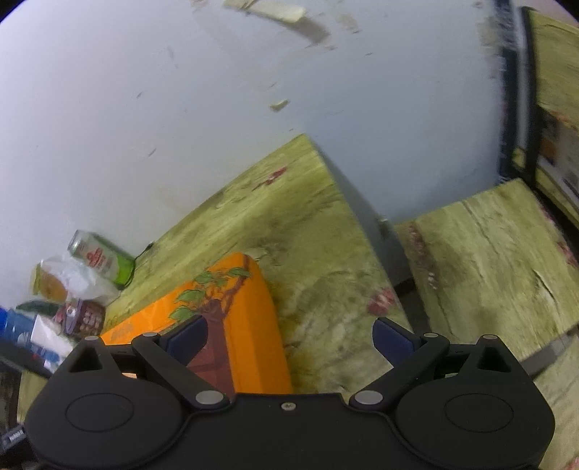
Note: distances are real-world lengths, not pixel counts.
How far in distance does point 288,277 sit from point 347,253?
0.223 ft

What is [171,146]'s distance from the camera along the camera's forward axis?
1.308ft

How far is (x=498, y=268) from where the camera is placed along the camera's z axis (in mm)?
420

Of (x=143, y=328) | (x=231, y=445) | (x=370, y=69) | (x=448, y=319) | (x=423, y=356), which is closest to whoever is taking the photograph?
(x=231, y=445)

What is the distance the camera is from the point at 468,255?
0.472 metres

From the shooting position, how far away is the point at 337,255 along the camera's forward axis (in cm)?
26.7

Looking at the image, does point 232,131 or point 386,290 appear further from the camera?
point 232,131

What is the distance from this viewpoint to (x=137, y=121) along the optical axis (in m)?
0.349

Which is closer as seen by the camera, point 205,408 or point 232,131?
point 205,408

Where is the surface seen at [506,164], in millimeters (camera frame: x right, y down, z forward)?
(533, -222, 484)

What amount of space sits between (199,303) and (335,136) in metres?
0.364

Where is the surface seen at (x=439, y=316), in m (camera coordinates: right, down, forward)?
(0.284, 0.119, 0.453)

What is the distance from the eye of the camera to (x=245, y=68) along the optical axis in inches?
13.02

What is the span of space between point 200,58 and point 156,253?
380 mm

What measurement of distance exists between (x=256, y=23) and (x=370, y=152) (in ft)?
1.035

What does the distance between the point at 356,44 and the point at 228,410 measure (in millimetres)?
468

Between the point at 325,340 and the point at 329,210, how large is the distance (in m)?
0.148

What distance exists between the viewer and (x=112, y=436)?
0.035 m

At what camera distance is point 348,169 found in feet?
1.652

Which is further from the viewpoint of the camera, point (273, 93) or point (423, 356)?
point (273, 93)

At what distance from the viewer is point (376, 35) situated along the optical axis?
12.24 inches

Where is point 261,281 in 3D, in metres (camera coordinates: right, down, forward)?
(-0.027, 0.027, 0.258)

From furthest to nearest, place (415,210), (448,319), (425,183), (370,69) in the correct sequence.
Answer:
(415,210) → (425,183) → (448,319) → (370,69)
